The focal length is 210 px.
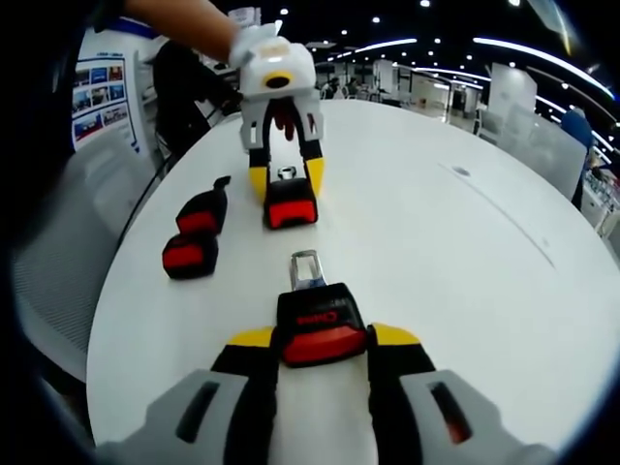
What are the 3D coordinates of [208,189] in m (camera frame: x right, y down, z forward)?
(-0.170, -0.076, 0.283)

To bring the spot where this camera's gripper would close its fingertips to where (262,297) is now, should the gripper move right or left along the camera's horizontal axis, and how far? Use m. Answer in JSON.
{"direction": "left", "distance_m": 0.045}

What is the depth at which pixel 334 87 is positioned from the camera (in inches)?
172.97

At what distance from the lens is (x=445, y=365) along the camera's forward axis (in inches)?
3.78

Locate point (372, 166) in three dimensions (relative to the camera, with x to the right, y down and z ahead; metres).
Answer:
(0.089, -0.117, 0.311)

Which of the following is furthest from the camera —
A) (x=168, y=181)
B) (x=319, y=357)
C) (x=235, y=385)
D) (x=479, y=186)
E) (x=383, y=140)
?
(x=383, y=140)

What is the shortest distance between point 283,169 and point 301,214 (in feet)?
0.49

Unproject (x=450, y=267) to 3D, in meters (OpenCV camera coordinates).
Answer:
(0.120, 0.027, 0.155)

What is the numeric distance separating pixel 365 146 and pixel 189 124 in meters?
1.00

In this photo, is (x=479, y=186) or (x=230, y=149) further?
(x=230, y=149)

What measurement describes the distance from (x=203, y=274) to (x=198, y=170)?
30.1cm

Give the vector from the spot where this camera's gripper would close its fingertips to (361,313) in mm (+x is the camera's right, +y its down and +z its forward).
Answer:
(27, -10, 7)

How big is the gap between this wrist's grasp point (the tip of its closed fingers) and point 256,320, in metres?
0.05

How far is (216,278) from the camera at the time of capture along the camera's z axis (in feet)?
0.52

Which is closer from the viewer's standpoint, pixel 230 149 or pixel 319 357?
pixel 319 357

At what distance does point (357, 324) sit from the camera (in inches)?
4.03

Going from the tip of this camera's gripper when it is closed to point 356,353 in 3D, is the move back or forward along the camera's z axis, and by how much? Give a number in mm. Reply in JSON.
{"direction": "back", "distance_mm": 25}

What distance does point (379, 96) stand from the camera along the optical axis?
4239 millimetres

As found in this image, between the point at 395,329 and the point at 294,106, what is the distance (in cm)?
22.6

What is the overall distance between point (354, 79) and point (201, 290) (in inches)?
245.77

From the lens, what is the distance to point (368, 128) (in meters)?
0.53

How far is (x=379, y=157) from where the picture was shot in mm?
340

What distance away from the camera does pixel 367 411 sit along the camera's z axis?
8.3 centimetres

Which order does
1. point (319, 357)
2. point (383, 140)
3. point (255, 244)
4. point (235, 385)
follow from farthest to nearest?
point (383, 140)
point (255, 244)
point (319, 357)
point (235, 385)

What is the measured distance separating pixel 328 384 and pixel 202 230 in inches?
6.52

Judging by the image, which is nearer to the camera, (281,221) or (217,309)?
(217,309)

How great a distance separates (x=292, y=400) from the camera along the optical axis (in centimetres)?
9.1
